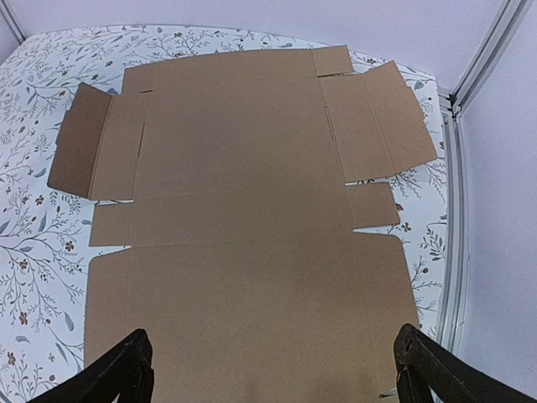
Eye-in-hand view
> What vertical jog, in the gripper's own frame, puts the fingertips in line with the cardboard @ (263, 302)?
12.1 centimeters down
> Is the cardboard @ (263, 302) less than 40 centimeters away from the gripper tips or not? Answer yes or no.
yes
